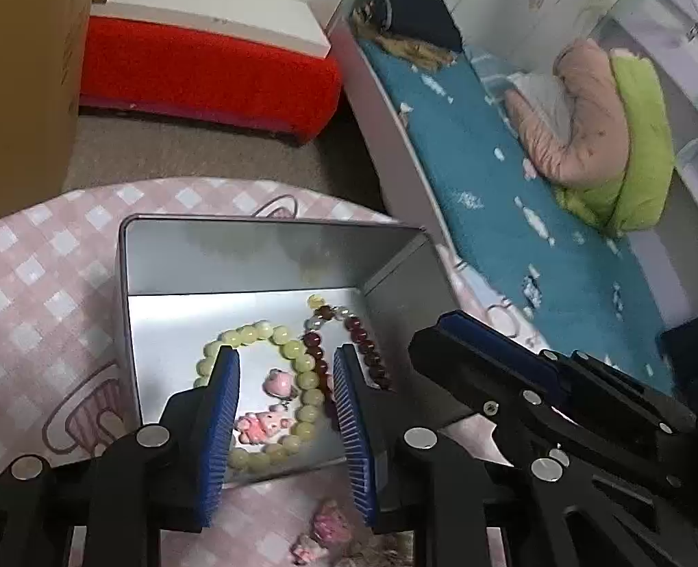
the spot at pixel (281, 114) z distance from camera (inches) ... 47.7
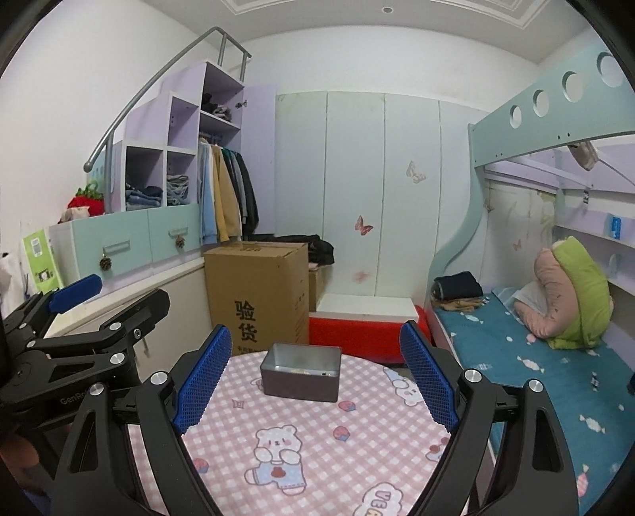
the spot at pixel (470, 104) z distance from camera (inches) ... 48.4
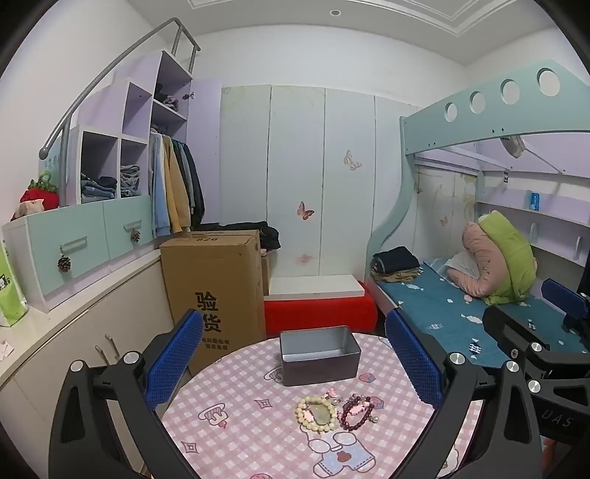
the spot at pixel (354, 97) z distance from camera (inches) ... 57.1
